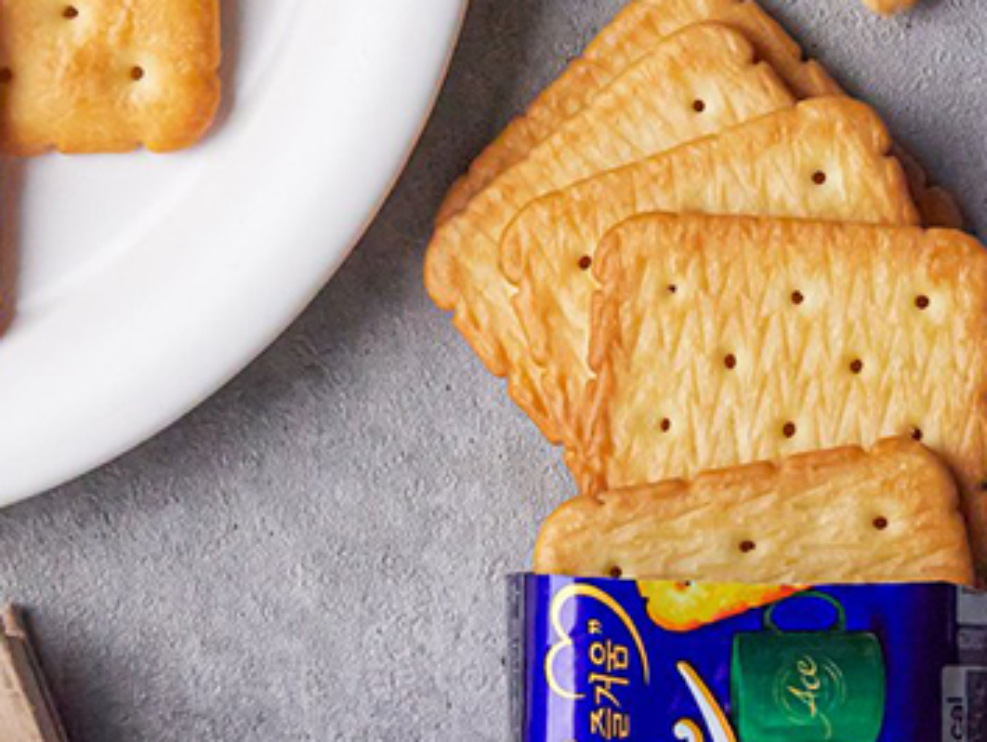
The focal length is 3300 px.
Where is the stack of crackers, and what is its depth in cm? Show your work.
Pixel: (731, 311)
Edge pixels: (575, 65), (910, 578)
Apparent span = sqrt((910 - 575)**2 + (578 - 65)**2) = 613 px
Physical span ~ 8.9 cm
Distance from the camera = focal length * physical span / apparent span = 3300 * 8.9 / 613 = 47.9 cm
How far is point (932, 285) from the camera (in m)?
0.476
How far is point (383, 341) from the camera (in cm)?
49.3
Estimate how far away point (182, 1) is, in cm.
47.9
